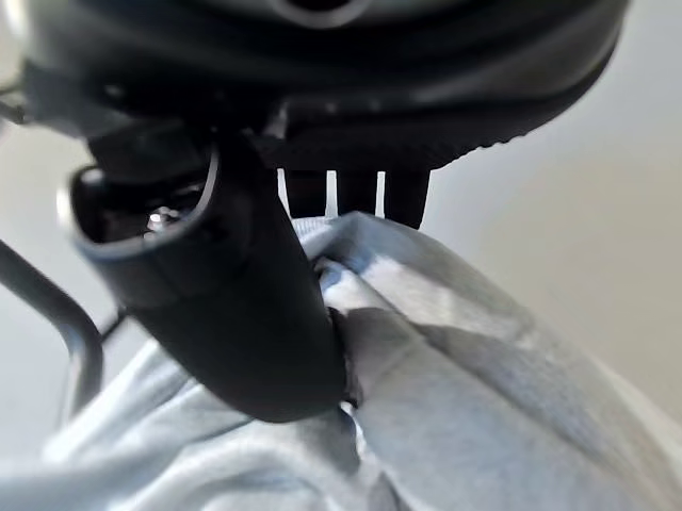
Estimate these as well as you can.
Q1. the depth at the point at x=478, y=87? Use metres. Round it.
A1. That's 0.05 m.

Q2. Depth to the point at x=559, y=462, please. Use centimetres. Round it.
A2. Maybe 10 cm.

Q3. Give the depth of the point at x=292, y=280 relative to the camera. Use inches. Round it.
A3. It's roughly 3 in from the lens.

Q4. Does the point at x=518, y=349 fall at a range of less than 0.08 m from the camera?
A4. no

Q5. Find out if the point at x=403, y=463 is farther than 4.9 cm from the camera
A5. yes

